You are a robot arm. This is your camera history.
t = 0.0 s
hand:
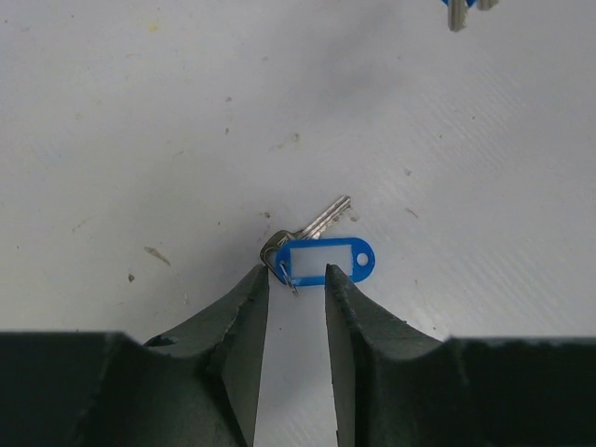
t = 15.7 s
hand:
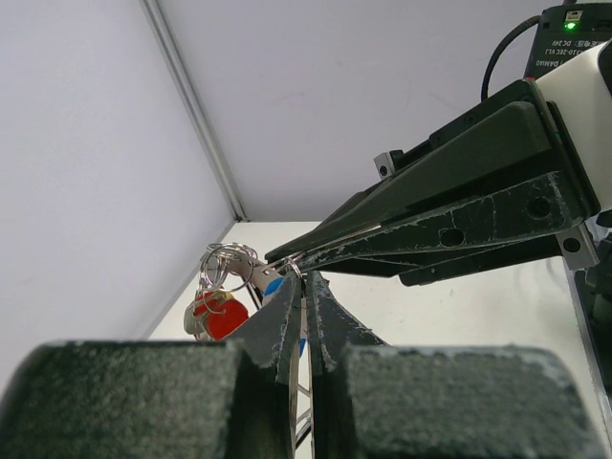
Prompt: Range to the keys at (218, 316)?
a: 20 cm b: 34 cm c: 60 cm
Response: a

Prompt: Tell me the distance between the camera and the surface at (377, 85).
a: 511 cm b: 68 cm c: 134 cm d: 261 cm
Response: b

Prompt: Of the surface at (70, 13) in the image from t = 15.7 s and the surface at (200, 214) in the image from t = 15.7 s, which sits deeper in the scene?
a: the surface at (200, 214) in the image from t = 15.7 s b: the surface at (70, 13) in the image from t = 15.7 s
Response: a

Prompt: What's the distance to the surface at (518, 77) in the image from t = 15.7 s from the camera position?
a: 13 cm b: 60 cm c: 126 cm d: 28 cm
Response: b

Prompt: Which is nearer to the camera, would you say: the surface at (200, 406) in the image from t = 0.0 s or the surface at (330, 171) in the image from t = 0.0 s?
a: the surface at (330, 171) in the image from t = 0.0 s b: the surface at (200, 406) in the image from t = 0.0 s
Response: b

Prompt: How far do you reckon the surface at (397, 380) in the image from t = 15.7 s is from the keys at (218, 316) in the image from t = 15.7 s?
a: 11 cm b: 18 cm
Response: b

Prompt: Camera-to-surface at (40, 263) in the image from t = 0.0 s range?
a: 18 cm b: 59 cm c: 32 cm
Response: a

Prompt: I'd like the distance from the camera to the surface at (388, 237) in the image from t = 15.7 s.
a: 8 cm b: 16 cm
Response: b

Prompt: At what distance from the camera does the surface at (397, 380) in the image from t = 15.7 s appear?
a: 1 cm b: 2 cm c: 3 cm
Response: c

